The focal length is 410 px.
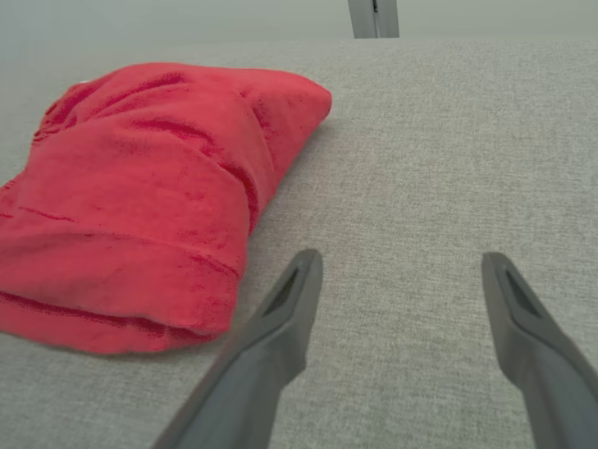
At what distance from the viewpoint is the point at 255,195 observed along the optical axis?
0.179 meters

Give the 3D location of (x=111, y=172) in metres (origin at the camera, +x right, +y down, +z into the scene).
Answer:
(-0.066, -0.019, 0.163)

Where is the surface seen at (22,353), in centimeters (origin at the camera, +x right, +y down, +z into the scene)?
(-11.2, 5.4, 19.1)

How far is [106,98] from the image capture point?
202mm

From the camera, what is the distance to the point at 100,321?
16.7cm

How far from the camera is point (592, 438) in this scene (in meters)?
0.052

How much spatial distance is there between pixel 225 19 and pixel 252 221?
65.7 cm

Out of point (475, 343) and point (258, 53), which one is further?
point (258, 53)

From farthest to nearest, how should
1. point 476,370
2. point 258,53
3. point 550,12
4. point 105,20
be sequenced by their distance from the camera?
point 105,20, point 550,12, point 258,53, point 476,370

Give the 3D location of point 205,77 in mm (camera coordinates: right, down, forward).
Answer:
(-40, -65, 193)

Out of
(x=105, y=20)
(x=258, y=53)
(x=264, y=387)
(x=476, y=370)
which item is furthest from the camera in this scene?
(x=105, y=20)

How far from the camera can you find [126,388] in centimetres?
16.4

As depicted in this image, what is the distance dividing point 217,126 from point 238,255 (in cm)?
5.2

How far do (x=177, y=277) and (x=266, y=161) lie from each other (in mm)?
69

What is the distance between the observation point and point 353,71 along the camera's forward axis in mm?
301

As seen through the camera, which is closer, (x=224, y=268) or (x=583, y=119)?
(x=224, y=268)

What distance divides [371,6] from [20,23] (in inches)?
27.80

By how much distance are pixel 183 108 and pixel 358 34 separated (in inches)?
22.66

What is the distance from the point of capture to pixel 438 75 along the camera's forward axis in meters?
0.270

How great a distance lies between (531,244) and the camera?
0.151 metres

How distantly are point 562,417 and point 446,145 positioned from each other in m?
0.172

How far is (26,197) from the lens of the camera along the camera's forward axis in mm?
169

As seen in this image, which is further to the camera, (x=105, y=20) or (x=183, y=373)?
(x=105, y=20)
